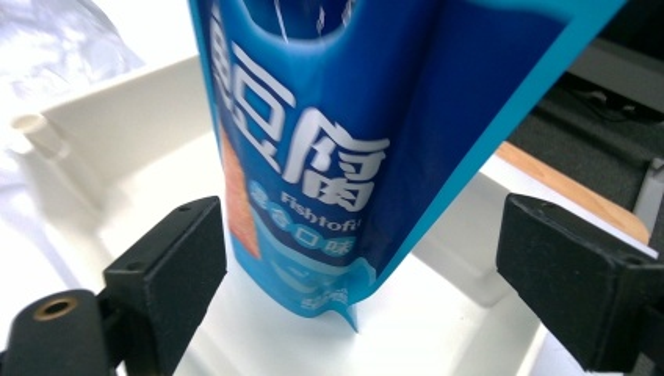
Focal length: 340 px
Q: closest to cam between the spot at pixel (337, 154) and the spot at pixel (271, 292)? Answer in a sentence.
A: The nearer one is the spot at pixel (337, 154).
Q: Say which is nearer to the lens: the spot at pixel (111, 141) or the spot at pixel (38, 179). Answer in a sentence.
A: The nearer one is the spot at pixel (38, 179).
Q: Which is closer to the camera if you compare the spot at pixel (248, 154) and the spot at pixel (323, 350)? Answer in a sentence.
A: Pretty sure it's the spot at pixel (248, 154).
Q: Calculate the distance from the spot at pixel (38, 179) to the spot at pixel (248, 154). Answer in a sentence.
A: I get 15.0 centimeters.
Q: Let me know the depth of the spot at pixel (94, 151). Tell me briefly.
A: Close to 24.7 centimeters.
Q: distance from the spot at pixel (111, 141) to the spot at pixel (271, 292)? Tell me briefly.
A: About 16.5 centimeters.
